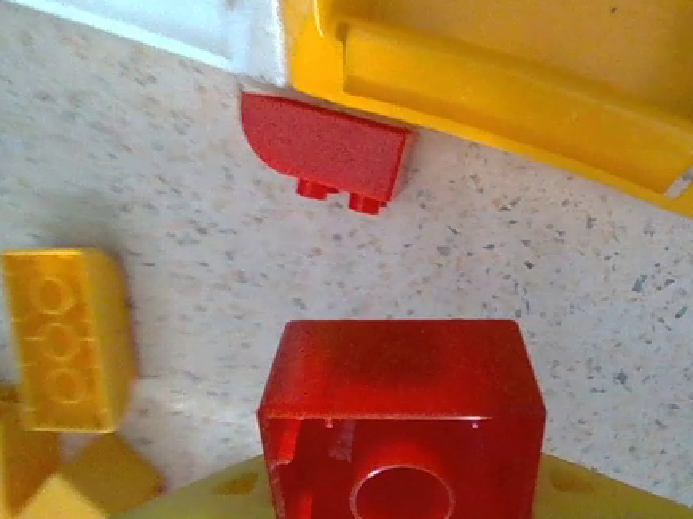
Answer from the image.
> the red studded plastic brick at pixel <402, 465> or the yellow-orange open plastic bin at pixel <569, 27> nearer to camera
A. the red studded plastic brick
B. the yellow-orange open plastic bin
A.
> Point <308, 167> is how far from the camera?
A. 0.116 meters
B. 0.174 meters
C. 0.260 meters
B.
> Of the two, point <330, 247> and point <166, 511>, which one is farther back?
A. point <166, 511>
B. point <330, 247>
B.
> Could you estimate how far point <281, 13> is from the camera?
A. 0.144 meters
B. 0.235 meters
A.
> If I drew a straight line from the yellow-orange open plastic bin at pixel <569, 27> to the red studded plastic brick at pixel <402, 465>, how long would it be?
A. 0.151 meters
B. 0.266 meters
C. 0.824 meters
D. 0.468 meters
A.
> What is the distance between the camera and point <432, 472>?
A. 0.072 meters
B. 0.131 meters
A.
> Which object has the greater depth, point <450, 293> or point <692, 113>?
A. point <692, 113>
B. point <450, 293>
B.
